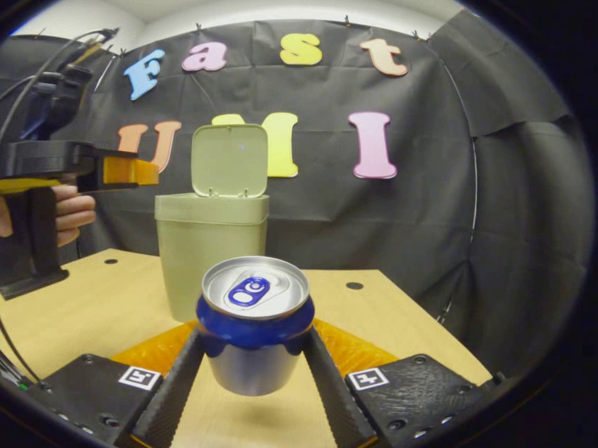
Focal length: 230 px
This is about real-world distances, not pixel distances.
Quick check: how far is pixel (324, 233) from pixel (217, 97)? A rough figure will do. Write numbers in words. Seventy-seven centimetres.
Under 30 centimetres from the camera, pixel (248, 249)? No.
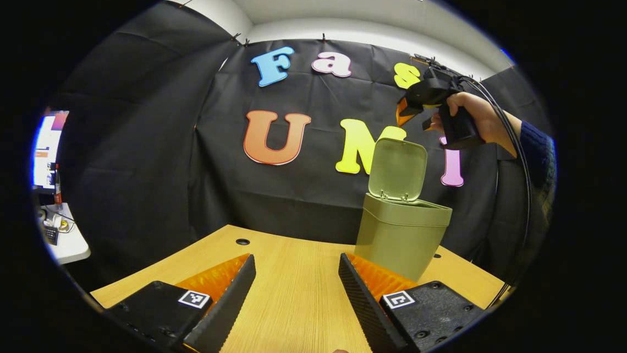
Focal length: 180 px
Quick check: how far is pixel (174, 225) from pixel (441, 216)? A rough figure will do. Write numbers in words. Ninety-three centimetres.
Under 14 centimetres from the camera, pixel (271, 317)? No.
